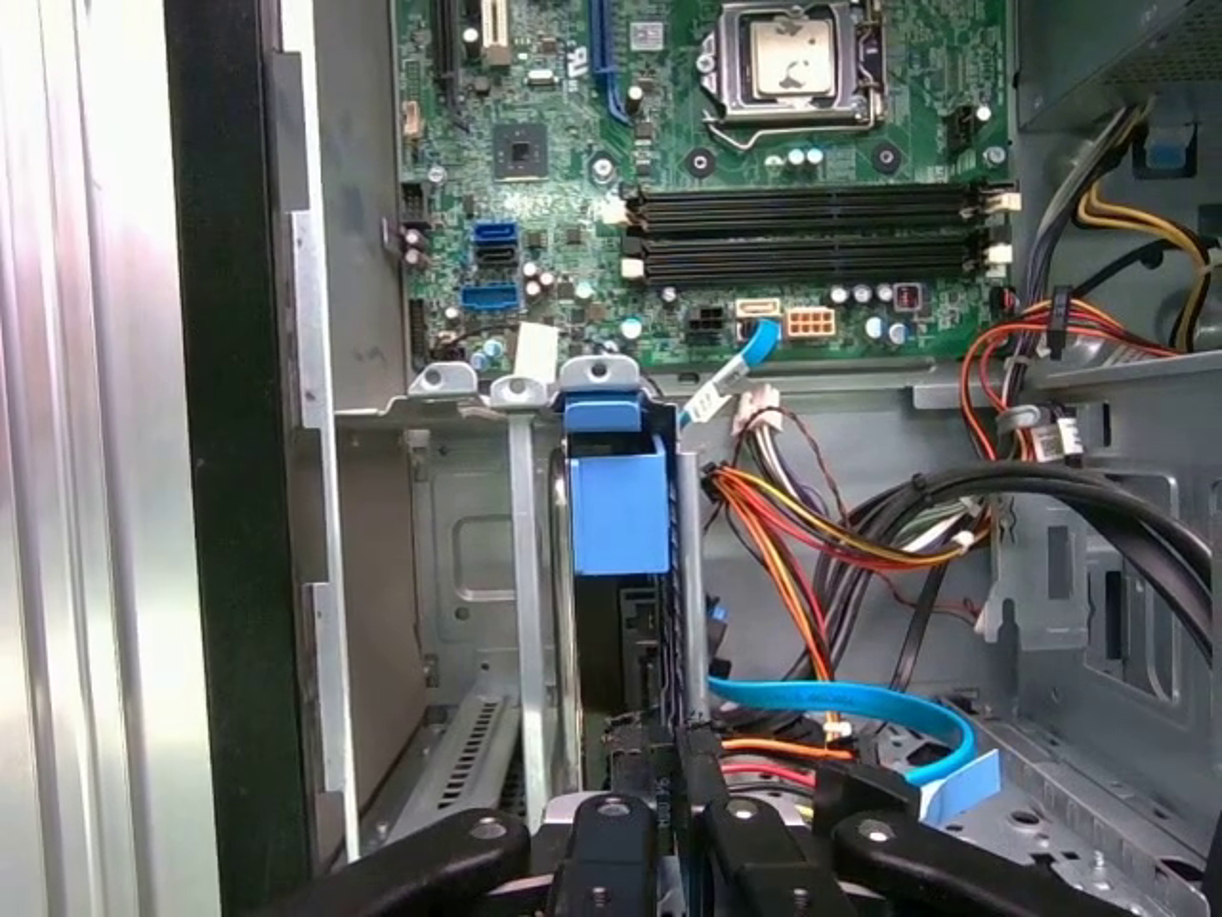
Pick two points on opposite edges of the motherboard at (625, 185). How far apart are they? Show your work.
Physical size ~ 24.3 cm
Endpoints: (401, 187), (1006, 182)
Size in the image = sqrt((1006 - 401)**2 + (187 - 182)**2) = 605 px
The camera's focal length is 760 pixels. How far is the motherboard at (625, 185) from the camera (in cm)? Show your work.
Distance = focal length * physical size / size in the image = 760 * 24.3 / 605 = 30.5 cm
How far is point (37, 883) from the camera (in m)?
0.159
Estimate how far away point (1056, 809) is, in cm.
23.5
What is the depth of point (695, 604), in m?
0.181
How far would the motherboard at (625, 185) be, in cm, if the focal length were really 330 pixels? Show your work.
Distance = focal length * physical size / size in the image = 330 * 24.3 / 605 = 13.3 cm
